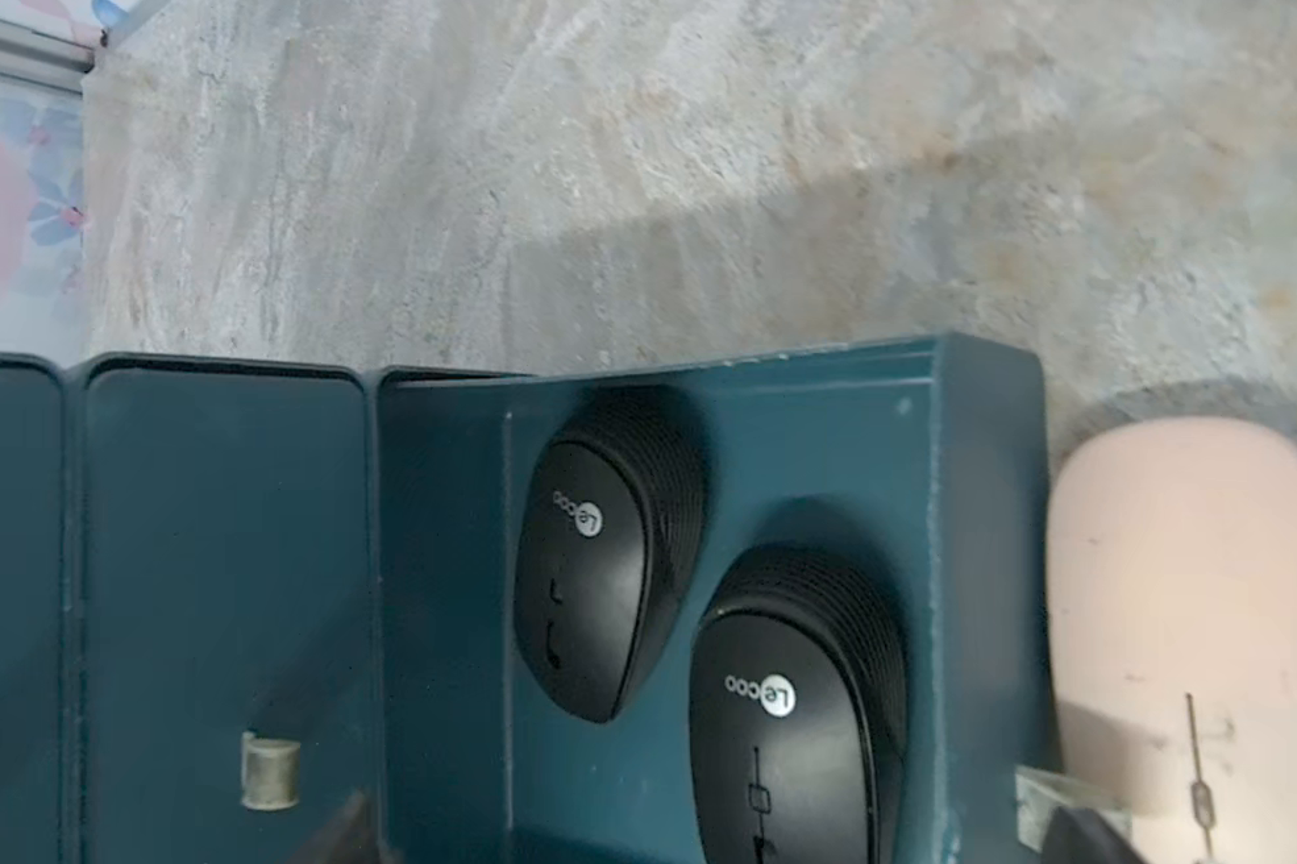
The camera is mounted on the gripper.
What would a ruler say the black mouse at column 614, row 514 is, lengthwise? Give it in inches. Format: JSON
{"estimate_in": 4.0}

Can you estimate how wide the black mouse at column 614, row 514 actually is? Give it in inches. Format: JSON
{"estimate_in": 2.2}

Range to the black mouse at column 614, row 514? Give it in inches. Format: JSON
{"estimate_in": 10.6}

